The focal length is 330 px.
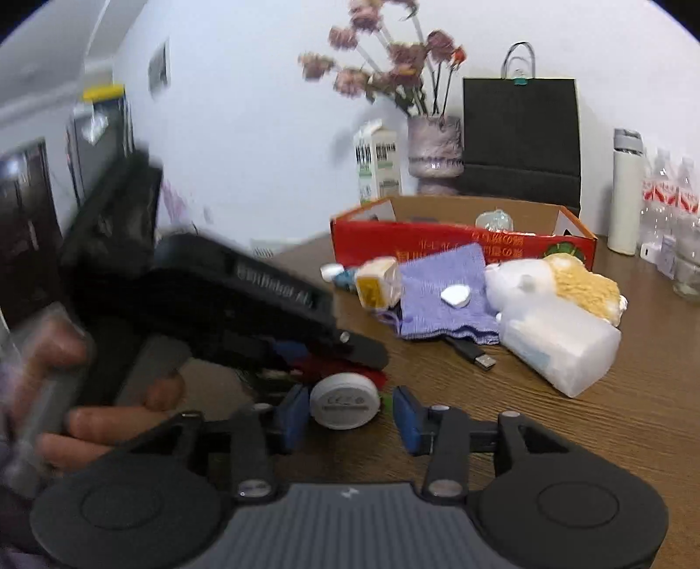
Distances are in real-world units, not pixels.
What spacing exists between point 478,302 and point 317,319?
21.9cm

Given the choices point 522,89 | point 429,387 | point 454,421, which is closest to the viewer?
point 454,421

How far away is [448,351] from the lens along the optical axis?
252mm

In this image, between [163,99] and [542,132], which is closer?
[542,132]

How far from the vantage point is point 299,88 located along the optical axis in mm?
874

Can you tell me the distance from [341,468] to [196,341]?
0.337ft

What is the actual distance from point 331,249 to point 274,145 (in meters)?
0.78

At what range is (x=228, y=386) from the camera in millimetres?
243

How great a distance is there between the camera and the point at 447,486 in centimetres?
5.7

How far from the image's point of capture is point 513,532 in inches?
1.61

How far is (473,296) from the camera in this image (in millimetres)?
314

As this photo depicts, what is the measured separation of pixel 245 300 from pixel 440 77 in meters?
0.67

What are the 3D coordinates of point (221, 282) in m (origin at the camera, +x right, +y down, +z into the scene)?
(-0.047, -0.012, 0.110)

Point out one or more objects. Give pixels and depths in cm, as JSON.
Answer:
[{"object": "white round disc", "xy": [343, 400], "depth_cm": 15.8}, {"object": "open red cardboard box", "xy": [437, 240], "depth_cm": 35.4}]

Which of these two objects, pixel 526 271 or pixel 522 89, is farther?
pixel 522 89

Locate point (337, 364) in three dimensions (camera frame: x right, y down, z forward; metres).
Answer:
(-0.009, 0.027, 0.175)

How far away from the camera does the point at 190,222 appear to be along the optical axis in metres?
1.70

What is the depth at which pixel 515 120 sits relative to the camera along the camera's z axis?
494 mm
